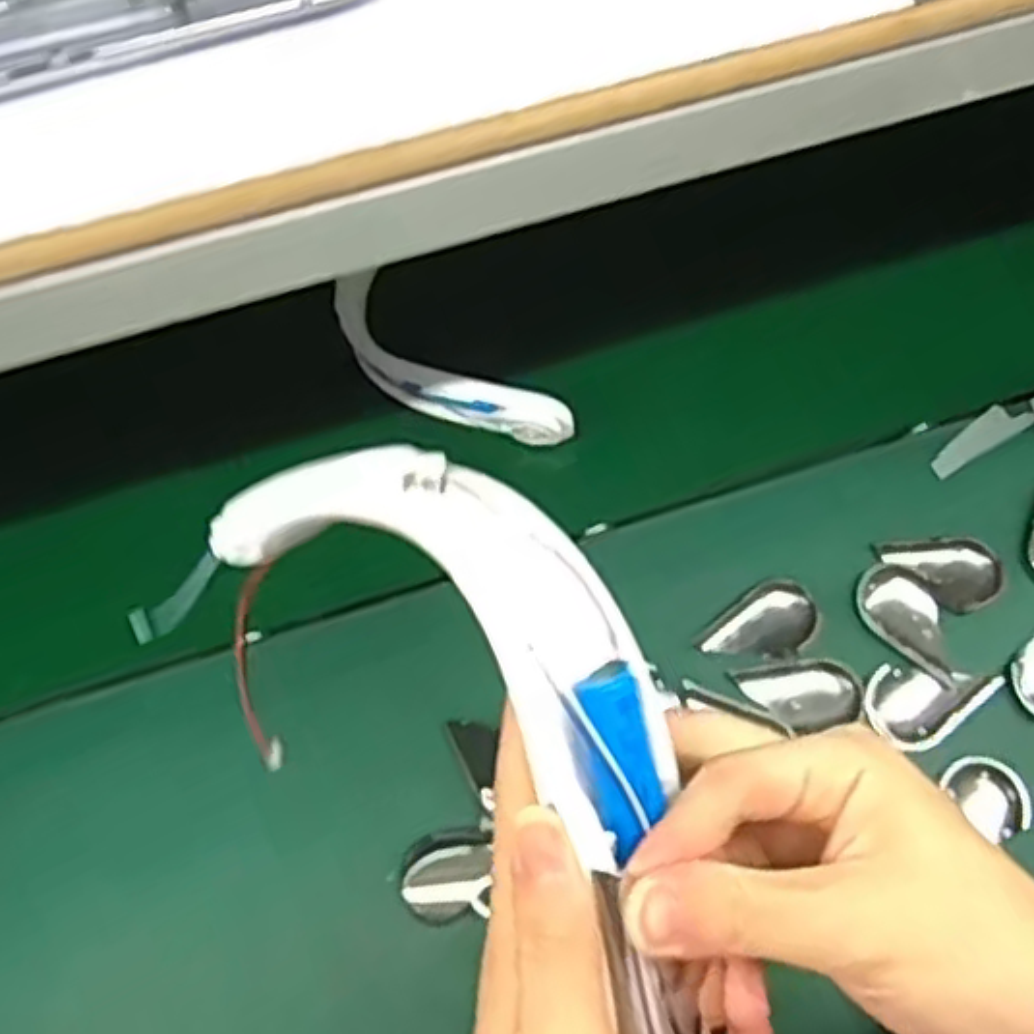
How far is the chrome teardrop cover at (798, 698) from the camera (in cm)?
67.7
